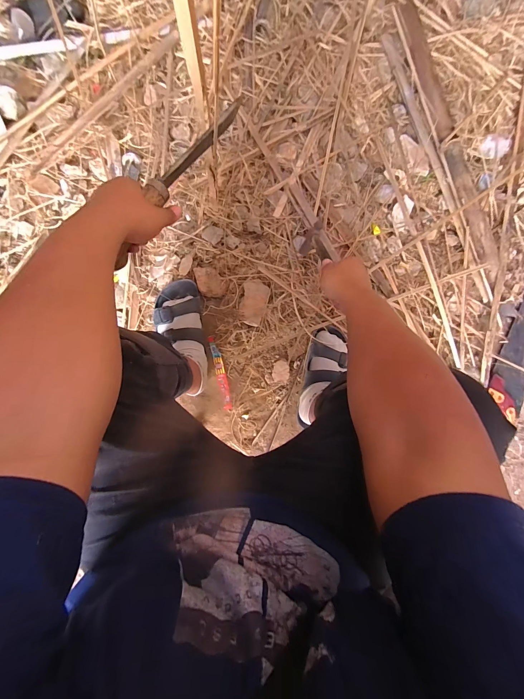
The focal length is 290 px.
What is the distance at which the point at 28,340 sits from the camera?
0.665 feet

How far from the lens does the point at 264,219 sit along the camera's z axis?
0.683 metres

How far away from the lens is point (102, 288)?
0.261 m

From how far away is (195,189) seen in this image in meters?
0.654

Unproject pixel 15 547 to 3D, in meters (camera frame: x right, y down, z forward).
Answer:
(-0.154, 0.123, 0.179)

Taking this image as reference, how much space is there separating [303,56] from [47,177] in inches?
24.24

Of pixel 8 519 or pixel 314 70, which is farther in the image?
pixel 314 70

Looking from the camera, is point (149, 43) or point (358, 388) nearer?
point (358, 388)

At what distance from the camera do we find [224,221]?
0.670 meters

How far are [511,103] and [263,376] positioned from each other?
35.57 inches

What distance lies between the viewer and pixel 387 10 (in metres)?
0.643

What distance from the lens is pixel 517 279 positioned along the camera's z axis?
775 mm

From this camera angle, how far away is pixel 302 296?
0.682 m

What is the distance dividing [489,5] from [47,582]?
1.251 m

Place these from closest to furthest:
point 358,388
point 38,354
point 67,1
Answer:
point 38,354
point 358,388
point 67,1

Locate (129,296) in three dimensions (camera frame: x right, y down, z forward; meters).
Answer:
(-0.304, -0.122, 0.656)

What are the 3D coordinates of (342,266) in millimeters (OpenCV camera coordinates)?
(123, -126, 436)

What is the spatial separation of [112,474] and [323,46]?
929 millimetres

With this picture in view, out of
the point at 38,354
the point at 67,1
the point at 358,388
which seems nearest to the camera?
the point at 38,354

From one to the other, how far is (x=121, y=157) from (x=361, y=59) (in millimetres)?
598

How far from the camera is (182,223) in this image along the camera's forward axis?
2.195 feet

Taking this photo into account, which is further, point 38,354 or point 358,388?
point 358,388

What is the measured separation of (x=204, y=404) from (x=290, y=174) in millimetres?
595
